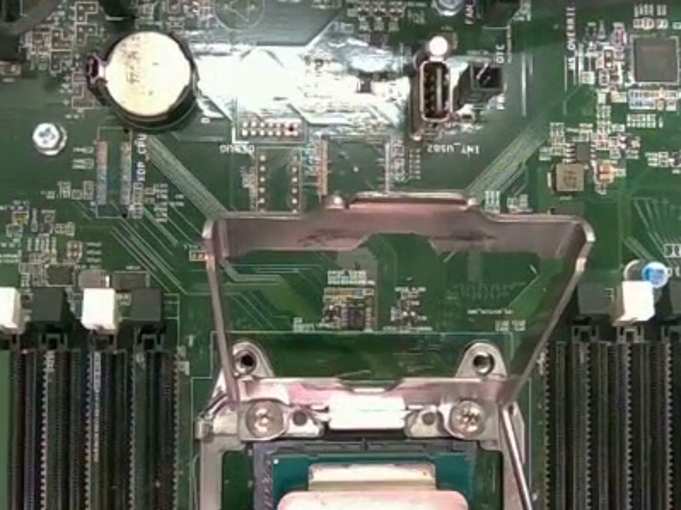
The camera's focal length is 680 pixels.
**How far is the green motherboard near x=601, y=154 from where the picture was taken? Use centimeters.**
16.6 cm.

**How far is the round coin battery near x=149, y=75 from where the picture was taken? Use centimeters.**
15.6 cm.

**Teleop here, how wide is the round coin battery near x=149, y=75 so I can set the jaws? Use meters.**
0.024 m.

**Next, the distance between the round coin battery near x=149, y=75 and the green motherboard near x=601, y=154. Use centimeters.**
11.0 cm.

